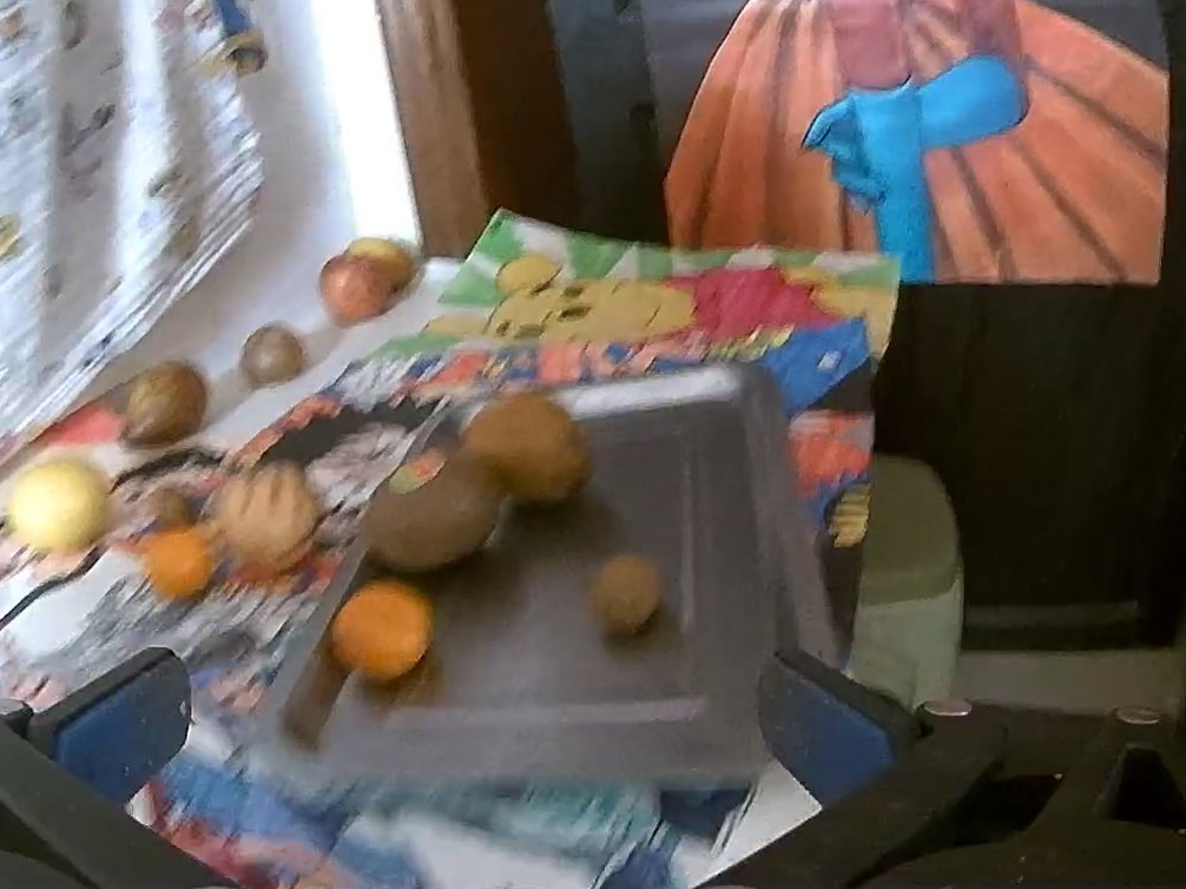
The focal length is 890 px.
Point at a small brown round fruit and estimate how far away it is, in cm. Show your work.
Location: (624, 597)
Opposite edges: (626, 555), (626, 636)
Span in the image = 636 - 555 = 81 px
True span ~ 3.0 cm
Distance = focal length * true span / span in the image = 890 * 3.0 / 81 = 33.0 cm
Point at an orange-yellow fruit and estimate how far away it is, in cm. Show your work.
Location: (381, 629)
Opposite edges: (361, 674), (406, 585)
Span in the image = sqrt((406 - 361)**2 + (674 - 585)**2) = 100 px
True span ~ 3.9 cm
Distance = focal length * true span / span in the image = 890 * 3.9 / 100 = 34.7 cm
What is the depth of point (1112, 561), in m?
0.937
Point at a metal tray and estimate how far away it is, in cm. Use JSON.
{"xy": [519, 692], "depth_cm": 31.2}
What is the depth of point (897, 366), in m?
0.934
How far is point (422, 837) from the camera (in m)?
0.257
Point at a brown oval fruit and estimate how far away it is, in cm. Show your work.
Location: (525, 436)
Opposite edges: (490, 404), (578, 492)
Span in the image = sqrt((578 - 490)**2 + (492 - 404)**2) = 124 px
True span ~ 6.0 cm
Distance = focal length * true span / span in the image = 890 * 6.0 / 124 = 43.1 cm
